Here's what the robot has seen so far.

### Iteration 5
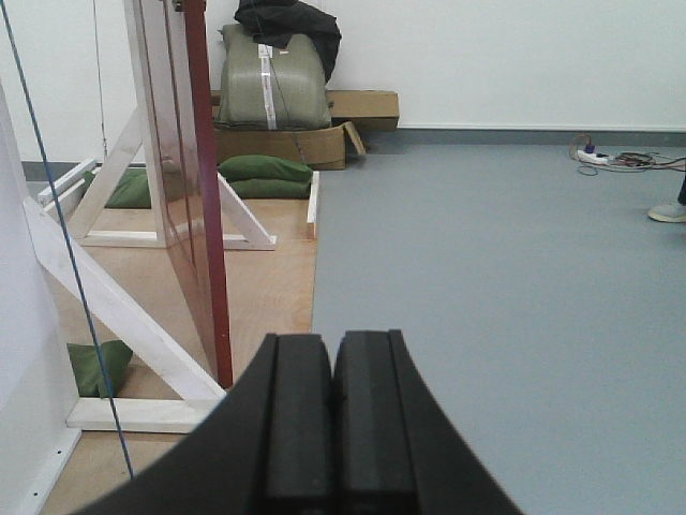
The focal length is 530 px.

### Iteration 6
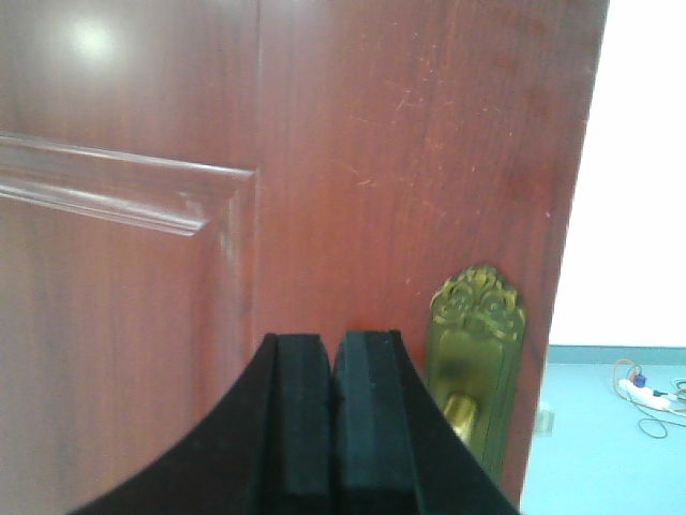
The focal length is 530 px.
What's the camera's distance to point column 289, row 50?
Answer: 0.29m.
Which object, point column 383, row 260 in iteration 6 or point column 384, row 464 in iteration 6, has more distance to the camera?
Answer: Point column 383, row 260 in iteration 6.
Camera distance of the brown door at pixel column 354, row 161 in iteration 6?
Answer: 0.31m.
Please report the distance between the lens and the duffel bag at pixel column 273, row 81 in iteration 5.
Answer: 2.91m.
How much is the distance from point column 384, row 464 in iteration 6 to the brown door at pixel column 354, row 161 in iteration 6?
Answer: 0.25m.
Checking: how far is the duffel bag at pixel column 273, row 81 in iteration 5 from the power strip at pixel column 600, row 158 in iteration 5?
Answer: 2.04m.
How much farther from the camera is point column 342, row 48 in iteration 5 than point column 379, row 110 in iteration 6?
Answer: 3.04m.
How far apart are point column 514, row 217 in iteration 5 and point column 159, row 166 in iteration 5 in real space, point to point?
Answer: 1.62m.
